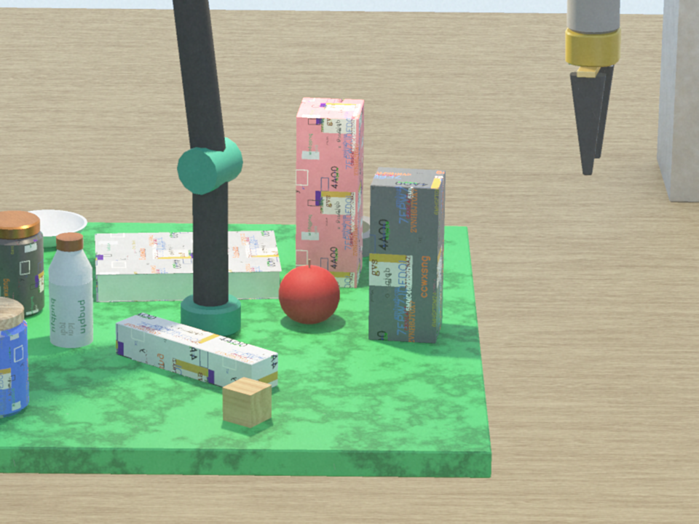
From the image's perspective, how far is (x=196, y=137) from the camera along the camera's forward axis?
3459 millimetres

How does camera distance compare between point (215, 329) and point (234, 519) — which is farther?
point (234, 519)

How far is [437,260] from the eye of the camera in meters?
3.49

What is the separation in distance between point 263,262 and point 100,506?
1486 millimetres

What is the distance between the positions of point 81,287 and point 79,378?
0.12m

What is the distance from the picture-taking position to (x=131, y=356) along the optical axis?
345.6cm

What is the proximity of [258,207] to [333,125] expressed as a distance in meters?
2.92

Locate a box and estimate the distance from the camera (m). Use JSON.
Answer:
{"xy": [330, 187], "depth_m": 3.646}

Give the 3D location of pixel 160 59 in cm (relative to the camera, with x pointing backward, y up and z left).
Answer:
(-760.2, 49.4, 46.1)

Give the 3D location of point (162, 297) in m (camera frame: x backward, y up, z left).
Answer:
(-3.636, -0.041, 0.218)

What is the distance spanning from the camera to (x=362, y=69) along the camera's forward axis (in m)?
7.54

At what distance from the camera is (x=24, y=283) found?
140.08 inches

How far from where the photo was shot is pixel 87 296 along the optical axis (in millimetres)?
3481

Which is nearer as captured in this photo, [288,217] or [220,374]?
[220,374]

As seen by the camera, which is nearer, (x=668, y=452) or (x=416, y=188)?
(x=416, y=188)

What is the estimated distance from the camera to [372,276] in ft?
11.48

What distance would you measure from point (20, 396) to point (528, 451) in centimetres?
211.8

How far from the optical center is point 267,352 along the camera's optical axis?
3.38 meters
